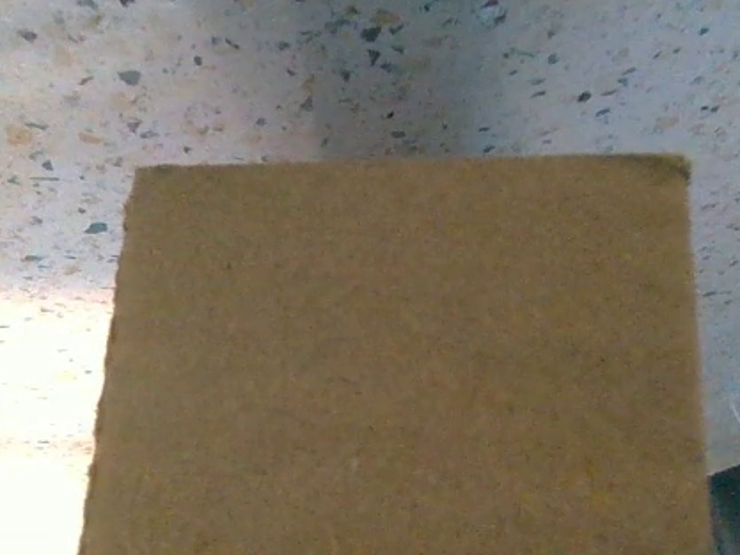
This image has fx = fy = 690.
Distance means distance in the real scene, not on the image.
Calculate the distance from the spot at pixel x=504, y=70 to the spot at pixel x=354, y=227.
About 57 millimetres.
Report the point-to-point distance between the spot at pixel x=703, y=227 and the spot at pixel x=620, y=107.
About 65 millimetres.
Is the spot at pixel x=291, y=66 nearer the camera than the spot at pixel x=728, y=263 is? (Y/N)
Y.
